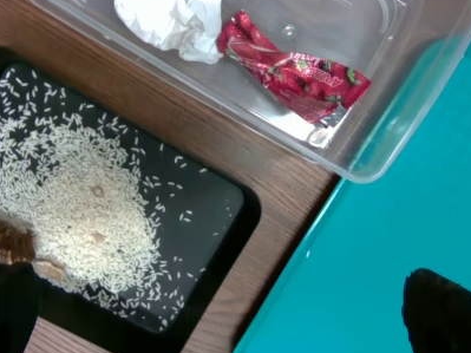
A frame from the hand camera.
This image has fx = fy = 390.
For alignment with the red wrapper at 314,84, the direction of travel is right.
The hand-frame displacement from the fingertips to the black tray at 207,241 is 1.6 centimeters left, 16.8 centimeters down and 21.8 centimeters forward.
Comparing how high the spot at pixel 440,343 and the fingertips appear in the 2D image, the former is lower.
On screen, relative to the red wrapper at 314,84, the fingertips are lower.
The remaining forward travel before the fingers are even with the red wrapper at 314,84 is 23.3 centimeters.
